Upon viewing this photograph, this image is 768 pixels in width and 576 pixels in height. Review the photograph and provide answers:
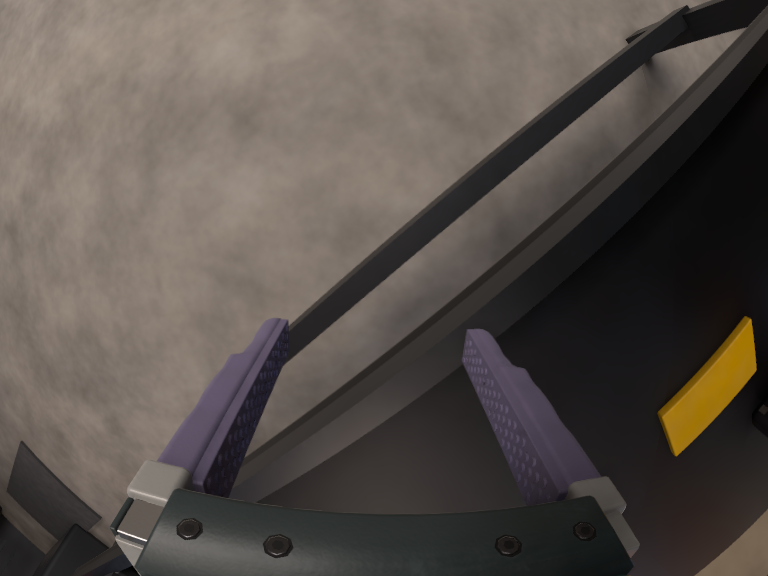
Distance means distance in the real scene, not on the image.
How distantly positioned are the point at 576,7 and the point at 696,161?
1.057 metres

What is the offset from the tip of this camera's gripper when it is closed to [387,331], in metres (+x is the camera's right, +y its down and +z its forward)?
(0.013, 0.104, 0.915)

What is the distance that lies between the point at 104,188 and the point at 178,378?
688 millimetres

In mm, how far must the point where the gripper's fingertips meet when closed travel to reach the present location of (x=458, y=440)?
123

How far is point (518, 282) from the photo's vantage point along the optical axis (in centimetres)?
18.3

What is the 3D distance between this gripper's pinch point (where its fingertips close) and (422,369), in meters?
0.042

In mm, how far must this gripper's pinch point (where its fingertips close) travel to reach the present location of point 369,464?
128

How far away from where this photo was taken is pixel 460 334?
0.624 feet

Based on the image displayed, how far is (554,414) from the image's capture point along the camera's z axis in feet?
0.331

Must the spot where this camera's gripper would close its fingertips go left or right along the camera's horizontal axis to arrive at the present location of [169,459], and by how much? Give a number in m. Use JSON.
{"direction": "left", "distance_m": 0.048}

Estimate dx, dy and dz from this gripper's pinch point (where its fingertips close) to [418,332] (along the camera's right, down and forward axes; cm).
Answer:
(2.6, 0.5, 7.7)

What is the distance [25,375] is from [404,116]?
6.416 ft

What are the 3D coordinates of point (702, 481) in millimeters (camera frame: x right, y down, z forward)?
(401, 243, 293)

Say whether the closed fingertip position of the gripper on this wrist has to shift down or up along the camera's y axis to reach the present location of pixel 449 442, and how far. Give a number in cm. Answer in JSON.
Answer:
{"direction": "down", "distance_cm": 8.4}

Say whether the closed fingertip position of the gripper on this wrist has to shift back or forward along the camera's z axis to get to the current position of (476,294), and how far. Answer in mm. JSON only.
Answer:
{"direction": "forward", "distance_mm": 35}

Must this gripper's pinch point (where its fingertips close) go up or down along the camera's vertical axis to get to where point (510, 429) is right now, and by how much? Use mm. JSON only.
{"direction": "down", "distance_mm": 20}

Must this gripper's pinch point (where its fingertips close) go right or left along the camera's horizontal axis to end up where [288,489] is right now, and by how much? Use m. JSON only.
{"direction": "left", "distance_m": 0.071}

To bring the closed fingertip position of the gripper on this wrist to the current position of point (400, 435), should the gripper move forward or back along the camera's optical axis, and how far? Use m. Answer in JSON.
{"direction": "forward", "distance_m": 0.069}

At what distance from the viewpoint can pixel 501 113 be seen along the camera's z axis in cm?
90.4

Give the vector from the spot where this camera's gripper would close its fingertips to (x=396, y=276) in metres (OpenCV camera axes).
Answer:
(0.038, -0.057, 0.867)
